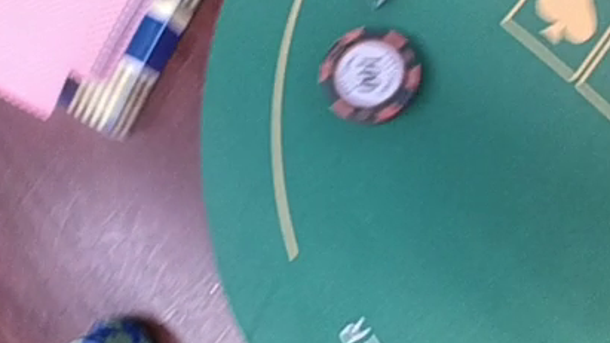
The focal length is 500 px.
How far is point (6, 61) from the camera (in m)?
0.18
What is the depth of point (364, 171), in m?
0.22
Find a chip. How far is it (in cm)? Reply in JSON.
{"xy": [371, 72], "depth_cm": 20.3}
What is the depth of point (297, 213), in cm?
21.7
